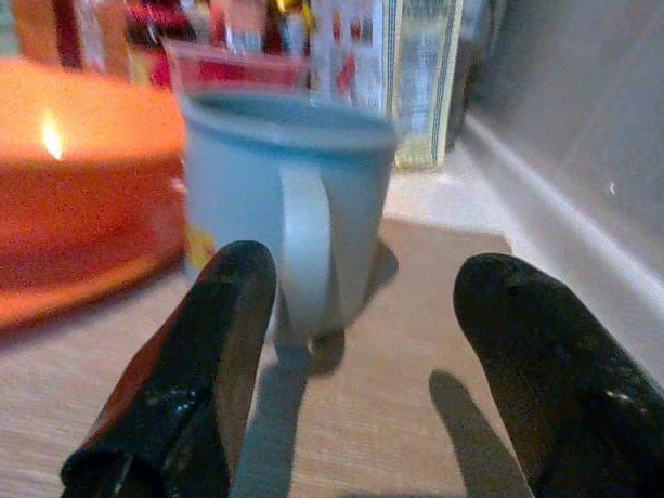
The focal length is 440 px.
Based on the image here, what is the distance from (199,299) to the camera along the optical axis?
73mm

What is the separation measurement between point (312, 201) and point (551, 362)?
0.073 metres

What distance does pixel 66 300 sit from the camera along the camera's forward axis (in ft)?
0.519

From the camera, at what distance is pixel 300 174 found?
0.126 meters

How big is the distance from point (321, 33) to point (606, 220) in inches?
10.88

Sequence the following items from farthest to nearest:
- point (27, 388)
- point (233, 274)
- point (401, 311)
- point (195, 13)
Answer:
point (195, 13), point (401, 311), point (27, 388), point (233, 274)

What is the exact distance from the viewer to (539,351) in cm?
6.9

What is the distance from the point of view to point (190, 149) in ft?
0.466

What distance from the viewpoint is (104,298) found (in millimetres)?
175

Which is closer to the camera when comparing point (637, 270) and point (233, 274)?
point (233, 274)

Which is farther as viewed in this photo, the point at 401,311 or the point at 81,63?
the point at 81,63

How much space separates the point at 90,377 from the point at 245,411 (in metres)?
0.094

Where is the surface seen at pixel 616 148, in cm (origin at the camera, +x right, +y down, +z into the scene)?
(14.2, -5.0, 21.6)

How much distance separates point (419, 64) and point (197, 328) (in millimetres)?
322

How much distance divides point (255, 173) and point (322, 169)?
0.064 ft

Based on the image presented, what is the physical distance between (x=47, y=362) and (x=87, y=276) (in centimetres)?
3.5

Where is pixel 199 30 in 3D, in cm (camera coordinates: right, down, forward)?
(-12.0, -19.8, 39.3)

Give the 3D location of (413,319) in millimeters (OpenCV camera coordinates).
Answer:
(35, 31, 190)

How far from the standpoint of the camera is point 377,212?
157 mm

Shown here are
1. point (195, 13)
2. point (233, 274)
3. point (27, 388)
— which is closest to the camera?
point (233, 274)

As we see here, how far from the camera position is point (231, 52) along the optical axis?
1.171 ft

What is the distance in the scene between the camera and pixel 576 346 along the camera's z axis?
0.064 meters

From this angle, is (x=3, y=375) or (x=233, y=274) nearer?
(x=233, y=274)
